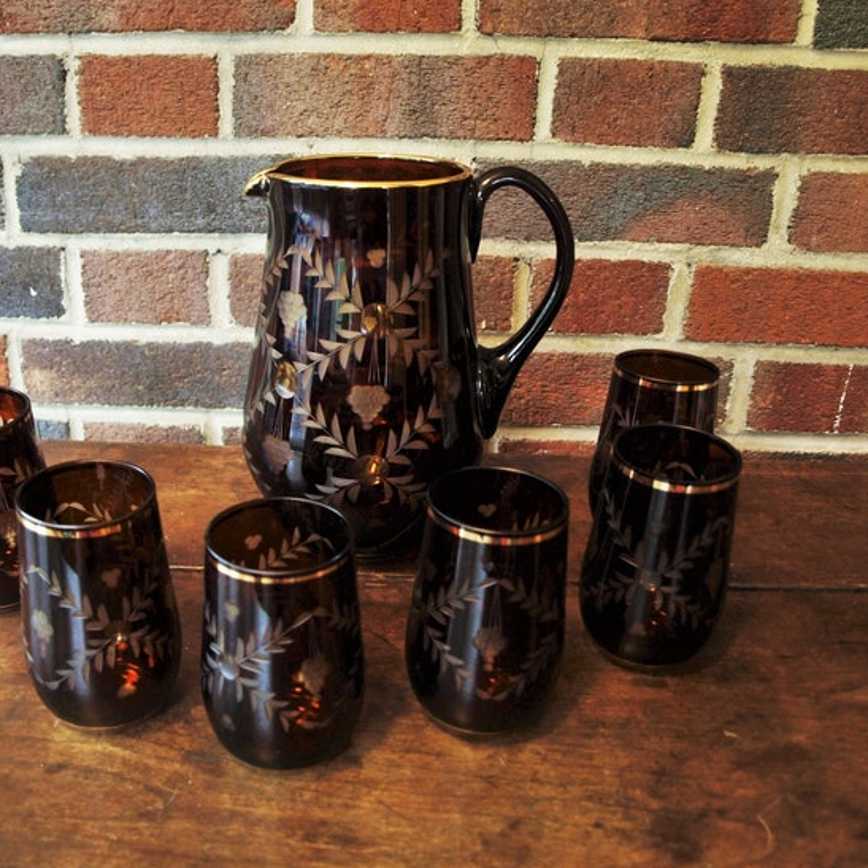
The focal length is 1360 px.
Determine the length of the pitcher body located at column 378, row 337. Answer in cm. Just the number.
20.8
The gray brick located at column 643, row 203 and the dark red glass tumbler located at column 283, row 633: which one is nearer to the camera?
dark red glass tumbler
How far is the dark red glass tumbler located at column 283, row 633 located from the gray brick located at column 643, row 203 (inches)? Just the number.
18.2
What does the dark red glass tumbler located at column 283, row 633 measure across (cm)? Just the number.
7.1
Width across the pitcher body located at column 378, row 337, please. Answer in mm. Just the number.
144
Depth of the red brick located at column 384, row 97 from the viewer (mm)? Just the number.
909
